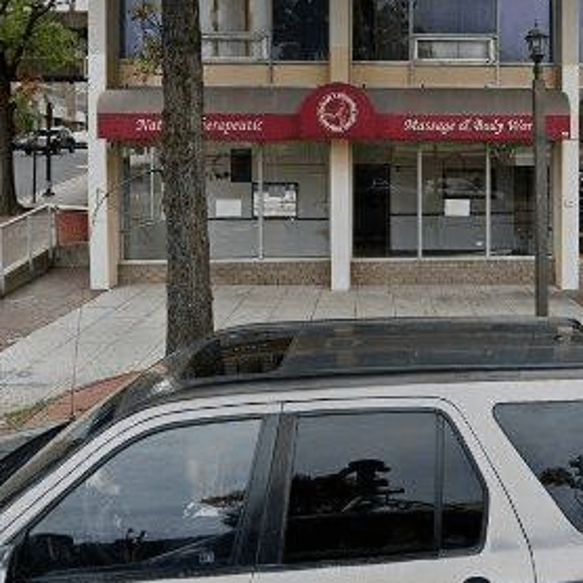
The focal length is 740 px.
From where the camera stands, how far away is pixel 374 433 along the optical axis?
2.76 meters

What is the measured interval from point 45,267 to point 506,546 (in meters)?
13.4

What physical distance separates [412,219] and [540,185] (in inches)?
200

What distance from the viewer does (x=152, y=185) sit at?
13615 millimetres

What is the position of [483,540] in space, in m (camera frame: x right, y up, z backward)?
(0.68, -0.84, -2.66)

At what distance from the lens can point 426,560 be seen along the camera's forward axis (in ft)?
8.78

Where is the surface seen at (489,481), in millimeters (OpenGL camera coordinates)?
(713, -656, -2674)

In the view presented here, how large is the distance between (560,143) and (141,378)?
10.5 metres

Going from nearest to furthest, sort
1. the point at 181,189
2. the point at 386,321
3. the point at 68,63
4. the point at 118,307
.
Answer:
1. the point at 386,321
2. the point at 181,189
3. the point at 118,307
4. the point at 68,63

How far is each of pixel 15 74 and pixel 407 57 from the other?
11893 mm

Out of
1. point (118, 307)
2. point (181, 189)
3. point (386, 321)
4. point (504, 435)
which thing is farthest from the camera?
point (118, 307)

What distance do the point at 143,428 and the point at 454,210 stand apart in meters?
10.9

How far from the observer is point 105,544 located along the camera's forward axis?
2870 millimetres

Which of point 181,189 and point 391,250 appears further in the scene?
point 391,250

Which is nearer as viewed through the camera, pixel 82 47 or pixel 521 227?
pixel 521 227

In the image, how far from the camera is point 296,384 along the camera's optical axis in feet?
9.40

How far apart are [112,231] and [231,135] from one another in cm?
287

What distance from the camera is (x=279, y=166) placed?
1321 cm

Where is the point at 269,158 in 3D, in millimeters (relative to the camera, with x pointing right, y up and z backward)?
(-361, 2426, -13194)

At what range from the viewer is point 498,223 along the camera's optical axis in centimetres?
1300

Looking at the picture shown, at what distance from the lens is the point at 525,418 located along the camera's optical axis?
270 centimetres

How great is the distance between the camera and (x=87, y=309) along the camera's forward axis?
1202 centimetres

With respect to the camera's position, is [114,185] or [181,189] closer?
[181,189]
